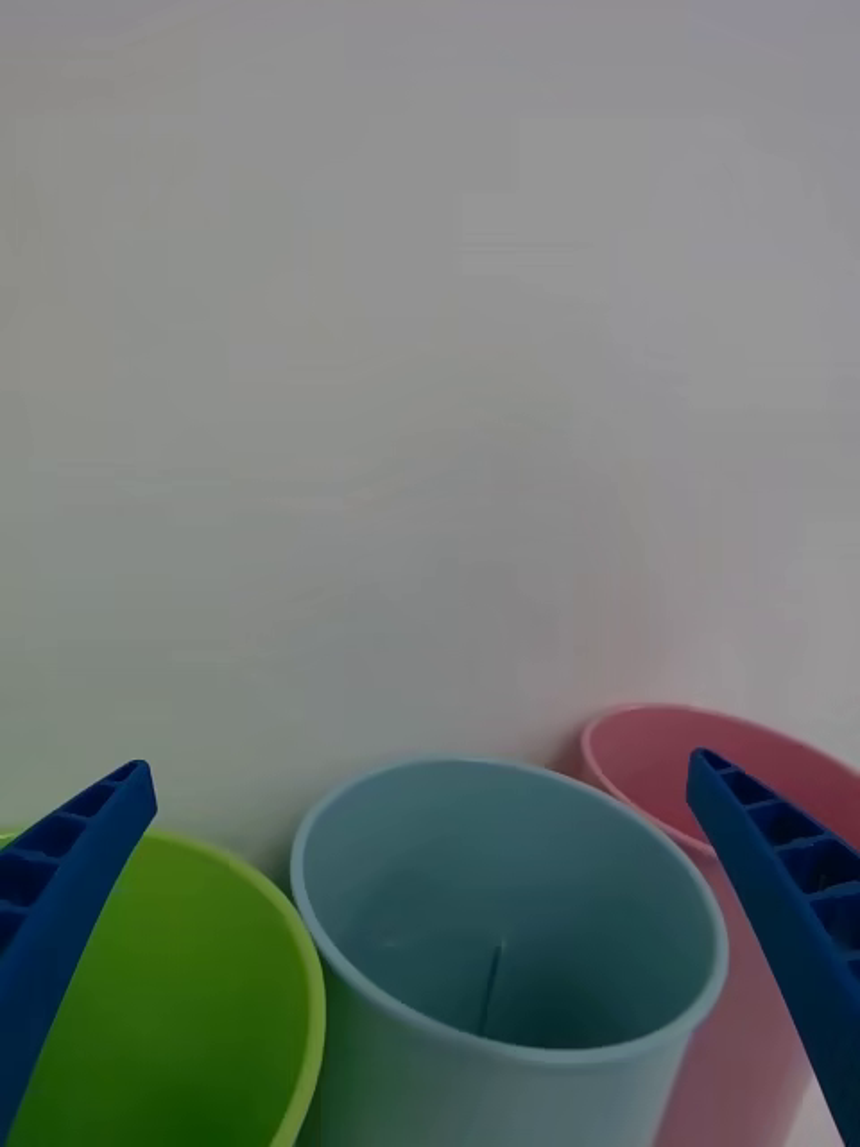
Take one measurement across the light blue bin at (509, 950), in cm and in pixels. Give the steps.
Actual size ≈ 14.0 cm
Opposite edges: (321, 953), (726, 953)
Size in pixels = 726 − 321 = 405 px
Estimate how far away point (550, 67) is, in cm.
30.4
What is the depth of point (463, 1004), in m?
0.368
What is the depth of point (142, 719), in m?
0.279
